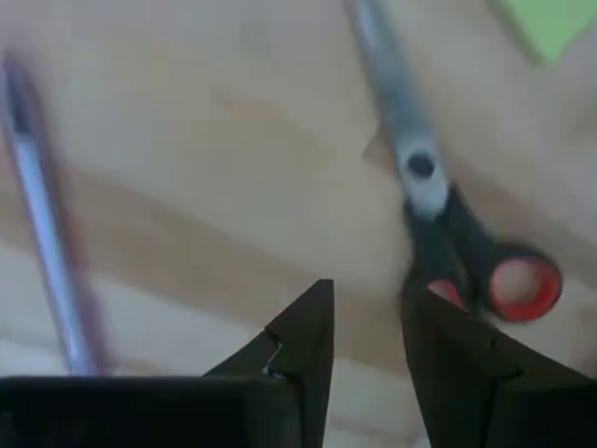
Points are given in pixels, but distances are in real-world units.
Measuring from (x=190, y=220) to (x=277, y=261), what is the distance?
1.56 inches

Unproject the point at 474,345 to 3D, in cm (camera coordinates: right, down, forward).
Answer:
(3.0, 2.1, 6.7)

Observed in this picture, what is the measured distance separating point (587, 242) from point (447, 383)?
16.8 cm

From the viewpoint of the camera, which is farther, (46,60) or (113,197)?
(113,197)

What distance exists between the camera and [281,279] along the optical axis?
0.586 ft

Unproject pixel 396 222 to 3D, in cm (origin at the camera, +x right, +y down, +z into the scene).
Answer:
(4.3, -0.1, 17.3)

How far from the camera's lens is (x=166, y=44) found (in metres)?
0.134

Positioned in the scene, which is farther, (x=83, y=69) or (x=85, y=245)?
(x=85, y=245)

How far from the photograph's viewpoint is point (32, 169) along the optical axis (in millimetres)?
142

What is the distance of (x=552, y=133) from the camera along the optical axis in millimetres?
163

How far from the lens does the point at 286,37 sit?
0.137 meters

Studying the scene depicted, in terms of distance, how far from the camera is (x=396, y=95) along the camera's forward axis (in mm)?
149

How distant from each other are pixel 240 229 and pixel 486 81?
0.113 m

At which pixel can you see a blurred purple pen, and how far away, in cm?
(44, 224), 15.1 cm

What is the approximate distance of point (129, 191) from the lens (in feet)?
0.506

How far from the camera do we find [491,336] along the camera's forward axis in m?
0.071

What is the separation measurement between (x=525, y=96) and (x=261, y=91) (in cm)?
10.4
